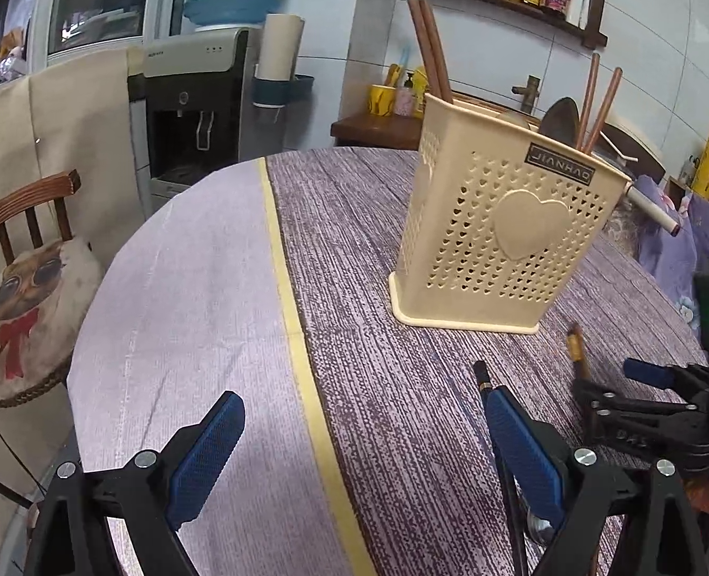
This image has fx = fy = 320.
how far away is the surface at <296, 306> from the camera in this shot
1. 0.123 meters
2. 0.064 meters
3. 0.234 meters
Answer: 3.
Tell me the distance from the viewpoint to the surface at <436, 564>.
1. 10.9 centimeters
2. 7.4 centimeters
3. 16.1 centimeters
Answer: 1.
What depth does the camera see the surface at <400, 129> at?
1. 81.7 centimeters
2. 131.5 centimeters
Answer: 1.
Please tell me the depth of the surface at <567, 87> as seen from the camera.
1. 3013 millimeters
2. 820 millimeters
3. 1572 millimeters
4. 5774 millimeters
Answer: 2.
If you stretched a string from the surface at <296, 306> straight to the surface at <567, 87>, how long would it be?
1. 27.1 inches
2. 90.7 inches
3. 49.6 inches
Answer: 3.
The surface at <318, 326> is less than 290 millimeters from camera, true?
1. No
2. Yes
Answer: 2.
